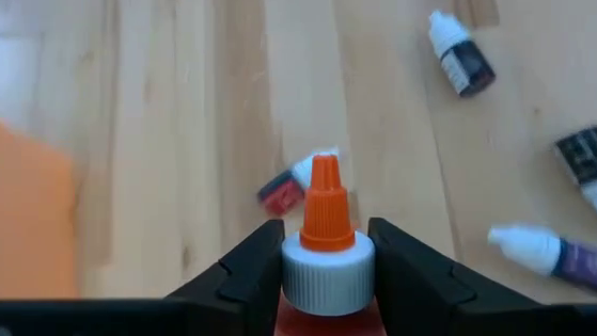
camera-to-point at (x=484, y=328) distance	0.049 meters
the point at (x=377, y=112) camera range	0.191 meters
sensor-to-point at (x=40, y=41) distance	0.267 meters
